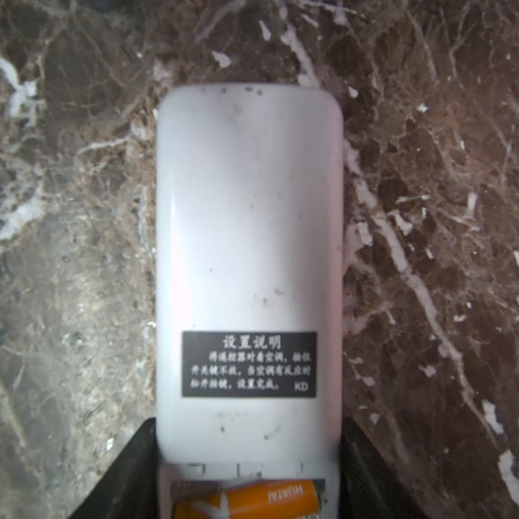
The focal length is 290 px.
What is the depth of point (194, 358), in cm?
8.0
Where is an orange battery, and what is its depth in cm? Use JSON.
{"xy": [270, 500], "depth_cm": 8.2}
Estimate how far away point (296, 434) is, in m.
0.080
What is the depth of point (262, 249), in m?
0.080
